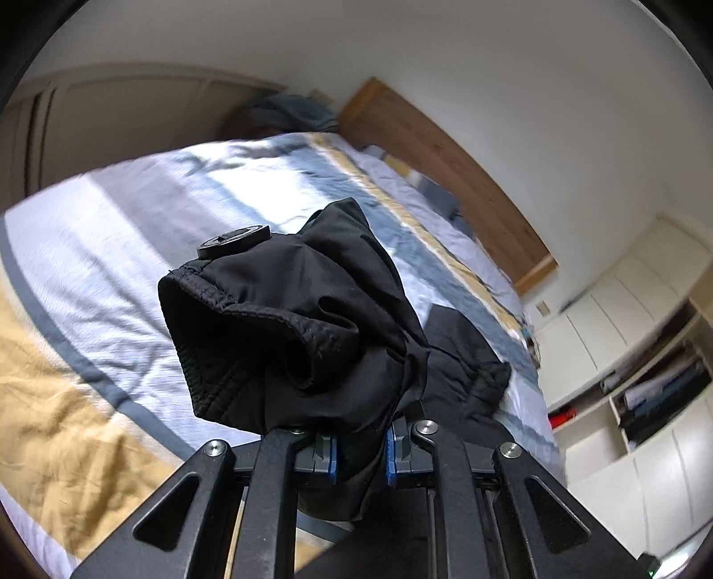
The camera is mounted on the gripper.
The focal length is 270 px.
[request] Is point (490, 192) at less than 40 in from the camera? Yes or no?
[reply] no
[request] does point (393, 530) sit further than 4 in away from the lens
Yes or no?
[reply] yes
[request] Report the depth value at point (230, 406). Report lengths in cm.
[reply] 10.1 cm
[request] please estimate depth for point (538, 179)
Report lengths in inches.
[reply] 57.3 in
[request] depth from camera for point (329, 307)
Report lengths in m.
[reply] 0.089 m
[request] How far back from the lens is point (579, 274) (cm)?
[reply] 175.5 cm
